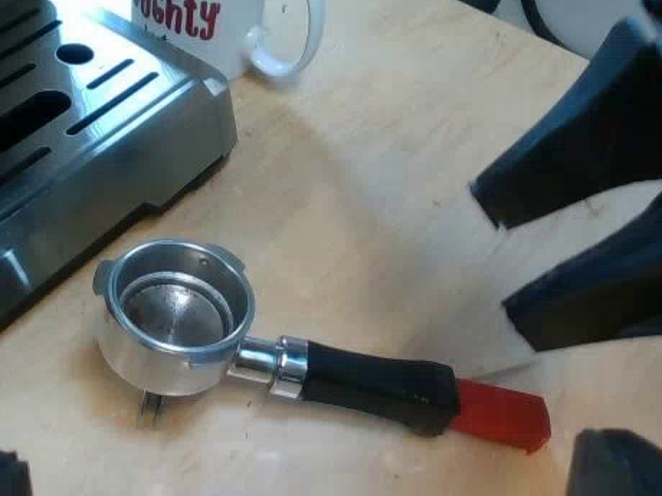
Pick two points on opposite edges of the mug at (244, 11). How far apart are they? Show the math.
Real span ≈ 11.4 cm
Edge pixels: (133, 11), (323, 11)
Apparent span = 323 − 133 = 190 px
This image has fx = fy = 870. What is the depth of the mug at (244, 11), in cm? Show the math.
Distance from the camera = focal length × real span / apparent span = 870 × 11.4 / 190 = 52.2 cm
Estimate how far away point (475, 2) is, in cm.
105.1
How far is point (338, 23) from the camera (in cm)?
60.9
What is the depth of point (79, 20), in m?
0.466
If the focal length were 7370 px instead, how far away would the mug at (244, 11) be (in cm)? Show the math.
Distance from the camera = focal length × real span / apparent span = 7370 × 11.4 / 190 = 442.2 cm
